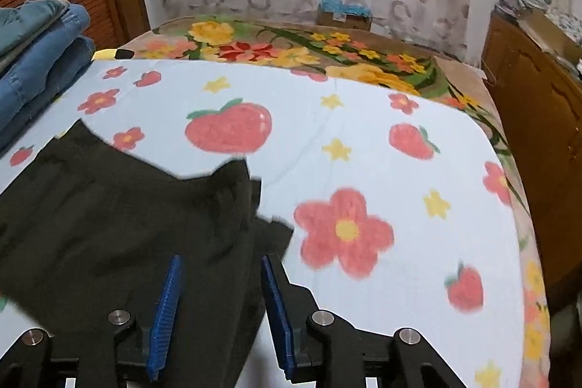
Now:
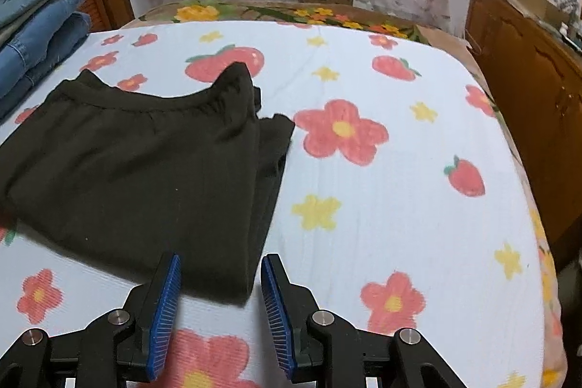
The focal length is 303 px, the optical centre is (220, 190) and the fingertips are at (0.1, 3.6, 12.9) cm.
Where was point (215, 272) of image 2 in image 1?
out of view
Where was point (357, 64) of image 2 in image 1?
[372, 137]
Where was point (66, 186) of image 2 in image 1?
[51, 271]
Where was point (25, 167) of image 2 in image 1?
[13, 239]
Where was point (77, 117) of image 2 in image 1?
[66, 186]
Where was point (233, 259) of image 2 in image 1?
out of view
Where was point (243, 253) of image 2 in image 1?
out of view
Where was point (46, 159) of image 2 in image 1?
[34, 235]
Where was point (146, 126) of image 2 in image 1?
[136, 214]
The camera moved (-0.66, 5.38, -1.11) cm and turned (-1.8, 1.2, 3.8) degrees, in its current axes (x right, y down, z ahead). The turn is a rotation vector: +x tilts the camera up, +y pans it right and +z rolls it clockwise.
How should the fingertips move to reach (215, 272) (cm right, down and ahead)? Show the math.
In image 1: out of view, so can't triangulate
Depth by eye ~ 13.2 cm
Right of the camera = (x - centre x) * depth / focal length = (215 - 220) * 13.2 / 303 = -0.2 cm
Down from the camera = (y - centre y) * depth / focal length = (272 - 190) * 13.2 / 303 = 3.6 cm
Offset = (right, down, depth) - fingertips = (-0.2, 3.6, 13.2) - (0.1, 3.6, 12.9) = (-0.3, 0.0, 0.3) cm
Between the fingers? yes
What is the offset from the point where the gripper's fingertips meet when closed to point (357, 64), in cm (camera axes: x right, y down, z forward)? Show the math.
In image 1: (372, 137)
Lens distortion: too large to triangulate
Depth by eye ~ 23.0 cm
Right of the camera ~ 12.1 cm
Down from the camera ~ -11.1 cm
Offset = (right, down, depth) - fingertips = (12.1, -11.1, 23.0) - (0.1, 3.6, 12.9) = (12.0, -14.7, 10.1) cm
Between the fingers? no
